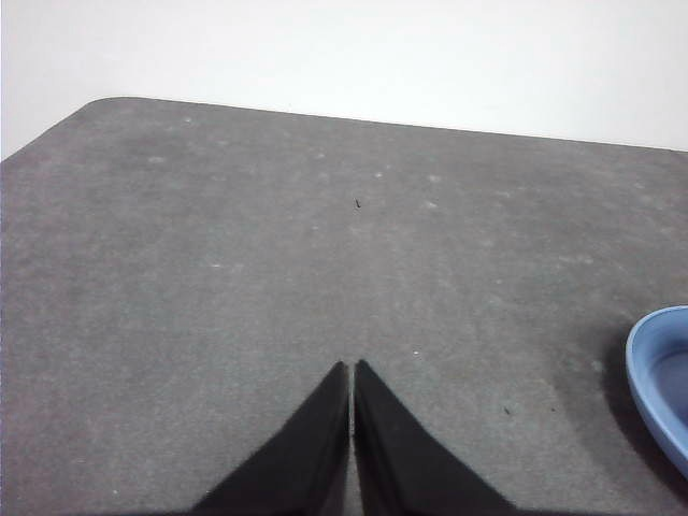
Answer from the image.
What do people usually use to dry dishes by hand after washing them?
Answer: A dish towel
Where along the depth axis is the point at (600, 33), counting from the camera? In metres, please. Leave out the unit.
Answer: 0.662
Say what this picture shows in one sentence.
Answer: A mostly bare dark grey surface with a few small specks is seen against a pale background, with part of a round blue dish at the right edge and dark gripper tips at the bottom.
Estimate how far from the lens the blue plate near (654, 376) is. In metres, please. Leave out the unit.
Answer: 0.309
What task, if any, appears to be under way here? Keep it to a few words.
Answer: No clear task is visible
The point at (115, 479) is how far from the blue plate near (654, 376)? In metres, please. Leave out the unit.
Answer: 0.310
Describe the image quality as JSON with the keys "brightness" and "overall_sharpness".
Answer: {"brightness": "well lit", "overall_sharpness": "slightly soft"}
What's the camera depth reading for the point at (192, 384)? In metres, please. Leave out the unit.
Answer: 0.267
